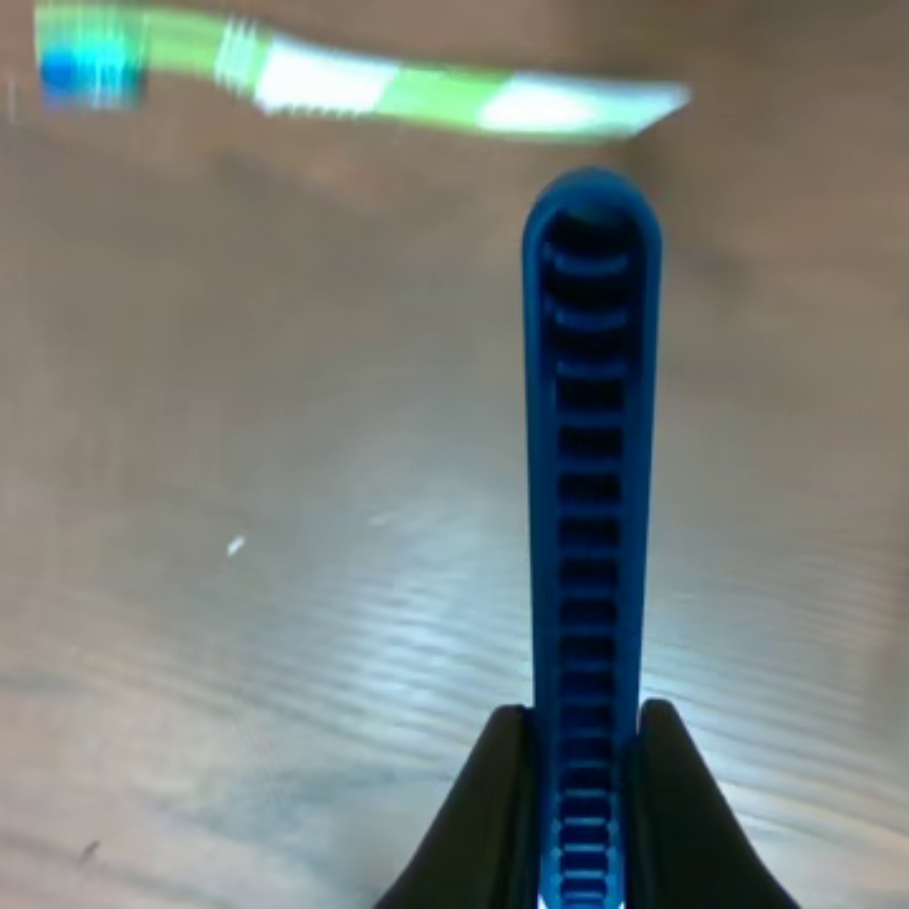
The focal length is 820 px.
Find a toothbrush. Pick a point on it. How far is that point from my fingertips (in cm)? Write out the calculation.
Where the fingertips would meet: at (554, 747), depth ≈ 9.5 cm
Toothbrush: at (104, 46), depth ≈ 24.5 cm
Forward = object depth − fingertip depth = 24.5 − 9.5 = 15.0 cm
Right of the fingertips ≈ -13.7 cm
Down from the fingertips ≈ -15.8 cm
Total distance = √(forward² + right² + down²) = √(15.0² + (-13.7)² + (-15.8)²) = 25.7 cm
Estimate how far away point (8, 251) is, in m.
0.259
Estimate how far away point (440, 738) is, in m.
0.283
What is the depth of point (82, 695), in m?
0.285
